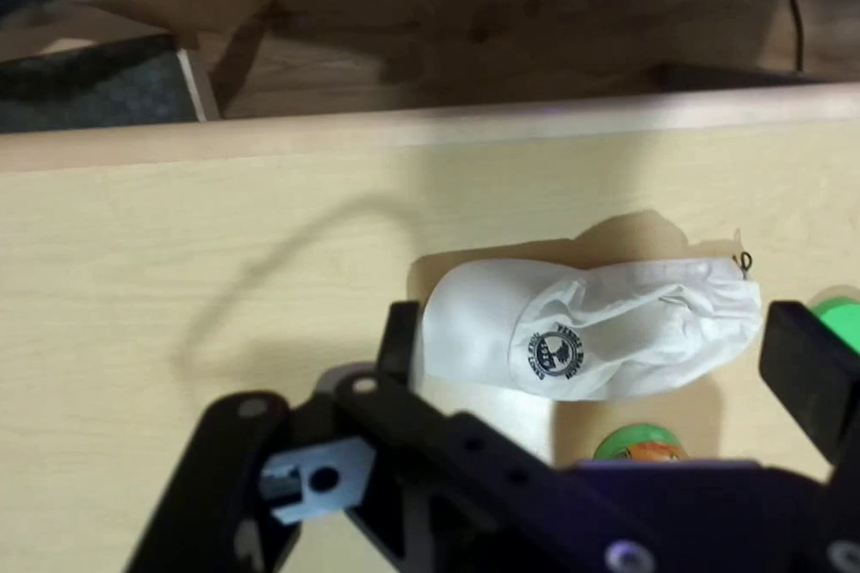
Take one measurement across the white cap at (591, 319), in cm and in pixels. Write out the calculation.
Actual size ≈ 11.0 cm
Edges: (591, 269), (592, 398)
Apparent size = √((592 - 591)² + (398 - 269)²) = 129 px
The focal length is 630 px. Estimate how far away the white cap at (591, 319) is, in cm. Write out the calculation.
Distance = focal length × actual size / apparent size = 630 × 11.0 / 129 = 53.7 cm
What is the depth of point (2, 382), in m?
0.55
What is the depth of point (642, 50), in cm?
114.0
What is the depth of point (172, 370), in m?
0.56
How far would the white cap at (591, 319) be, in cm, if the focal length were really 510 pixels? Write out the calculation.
Distance = focal length × actual size / apparent size = 510 × 11.0 / 129 = 43.5 cm
